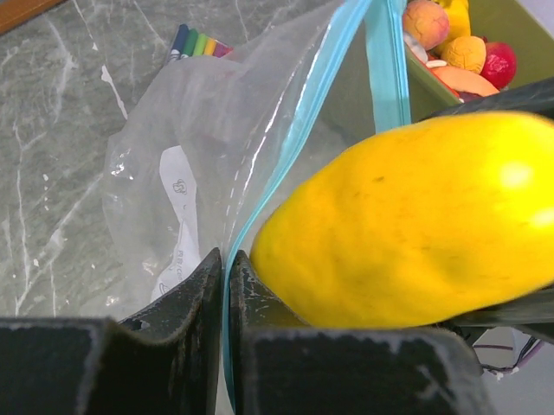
Q1. Who is nearer to the camera, the spot at pixel (x=495, y=118) or the spot at pixel (x=155, y=194)? Answer in a sentence.
A1. Of the spot at pixel (x=155, y=194) and the spot at pixel (x=495, y=118), the one nearer the lens is the spot at pixel (x=495, y=118).

Q2. Who is nearer to the camera, the spot at pixel (x=347, y=340) or the spot at pixel (x=53, y=129)? Answer in a sentence.
A2. Of the spot at pixel (x=53, y=129) and the spot at pixel (x=347, y=340), the one nearer the lens is the spot at pixel (x=347, y=340).

Q3. Who is nearer to the camera, the spot at pixel (x=159, y=35) or the spot at pixel (x=483, y=262)? Answer in a sentence.
A3. Of the spot at pixel (x=483, y=262) and the spot at pixel (x=159, y=35), the one nearer the lens is the spot at pixel (x=483, y=262).

Q4. Let me know the depth of the spot at pixel (x=147, y=215). Answer in a sentence.
A4. The spot at pixel (x=147, y=215) has a depth from the camera of 36.3 cm.

Q5. dist the spot at pixel (x=495, y=118) to the spot at pixel (x=347, y=340)? Answer in a sentence.
A5. The estimated distance from the spot at pixel (x=347, y=340) to the spot at pixel (x=495, y=118) is 6.7 cm.

Q6. The spot at pixel (x=155, y=194) from the spot at pixel (x=147, y=215), distance? Answer in a sentence.
A6. The distance from the spot at pixel (x=155, y=194) to the spot at pixel (x=147, y=215) is 2.3 cm.

Q7. Please estimate how far the spot at pixel (x=159, y=35) lies from the spot at pixel (x=483, y=262). Answer in a sentence.
A7. A straight line from the spot at pixel (x=159, y=35) to the spot at pixel (x=483, y=262) would be 46.9 cm long.

